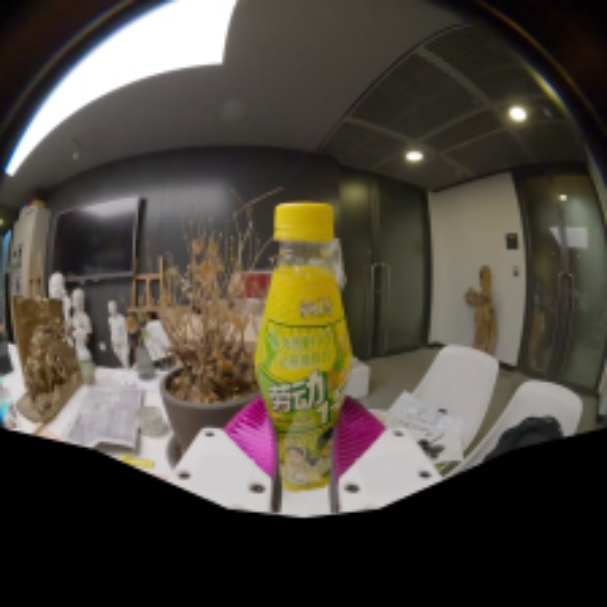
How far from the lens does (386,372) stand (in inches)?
106.87

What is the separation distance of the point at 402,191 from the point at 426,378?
3.106 metres

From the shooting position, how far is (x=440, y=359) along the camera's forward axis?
1.012 meters

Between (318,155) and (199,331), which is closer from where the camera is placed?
(199,331)

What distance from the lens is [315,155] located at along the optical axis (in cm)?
252.4

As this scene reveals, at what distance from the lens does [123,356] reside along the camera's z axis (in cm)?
187.1

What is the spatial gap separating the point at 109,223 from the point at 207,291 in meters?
2.495

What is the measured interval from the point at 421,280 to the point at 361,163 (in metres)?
1.972

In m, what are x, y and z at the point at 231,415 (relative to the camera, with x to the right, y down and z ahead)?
(-0.112, 0.176, 0.327)

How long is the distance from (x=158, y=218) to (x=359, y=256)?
2.482 meters

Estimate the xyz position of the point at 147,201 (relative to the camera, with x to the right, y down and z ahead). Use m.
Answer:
(-1.715, -1.109, 1.999)

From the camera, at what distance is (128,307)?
2.043m

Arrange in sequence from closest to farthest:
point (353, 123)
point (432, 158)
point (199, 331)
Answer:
point (199, 331), point (353, 123), point (432, 158)

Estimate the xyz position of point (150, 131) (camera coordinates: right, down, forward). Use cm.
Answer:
(-155.9, -174.0, 148.0)

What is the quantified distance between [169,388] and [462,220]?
3.872 m

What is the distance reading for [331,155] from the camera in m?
2.585

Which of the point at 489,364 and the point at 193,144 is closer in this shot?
the point at 489,364

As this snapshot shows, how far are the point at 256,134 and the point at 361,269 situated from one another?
6.978ft

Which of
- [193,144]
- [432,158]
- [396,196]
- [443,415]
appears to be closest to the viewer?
[443,415]

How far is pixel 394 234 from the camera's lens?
10.352 ft

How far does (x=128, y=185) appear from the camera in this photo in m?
1.877

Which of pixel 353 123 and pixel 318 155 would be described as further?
pixel 318 155

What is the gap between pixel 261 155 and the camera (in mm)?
2332
